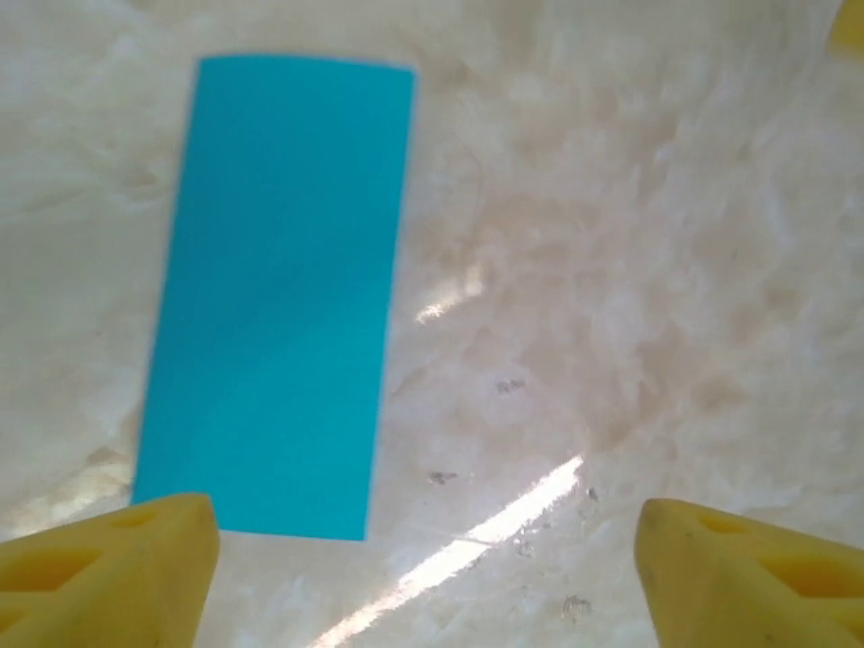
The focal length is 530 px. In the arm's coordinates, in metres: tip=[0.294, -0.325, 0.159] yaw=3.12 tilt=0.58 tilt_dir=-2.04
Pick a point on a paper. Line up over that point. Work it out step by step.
Paper: pixel (269, 297)
Spot straight below the gripper: (337, 424)
Error right in the image ≈ -0.030 m
Error up in the image ≈ 0.056 m
Image right, in the arm's axes = (cos(yaw), sin(yaw)) = (cos(3.12), sin(3.12)) = (-1.000, 0.022)
Image up, in the arm's axes = (-sin(yaw), cos(yaw)) = (-0.022, -1.000)
Move = error right * image right + error up * image up = -0.030 * (-1.000, 0.022) + 0.056 * (-0.022, -1.000) = (0.029, -0.057) m
Goal = tip + move = (0.294, -0.325) + (0.029, -0.057) = (0.323, -0.382) m
Distance to move = sqrt(0.029^2 + (-0.057)^2) = 0.064 m
Lined up to begin with (within 0.02 m)? 0.064 >= 0.02, so no
